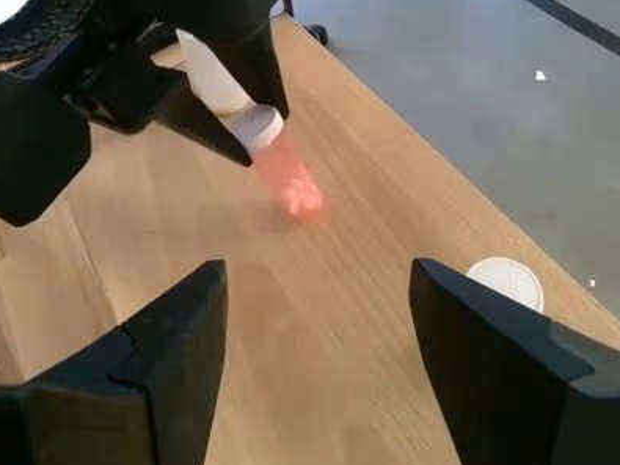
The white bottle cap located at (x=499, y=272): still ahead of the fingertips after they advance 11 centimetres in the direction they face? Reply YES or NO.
NO
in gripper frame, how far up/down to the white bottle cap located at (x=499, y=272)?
down 3.5 centimetres
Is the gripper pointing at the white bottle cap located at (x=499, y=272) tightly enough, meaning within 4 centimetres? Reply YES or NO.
NO
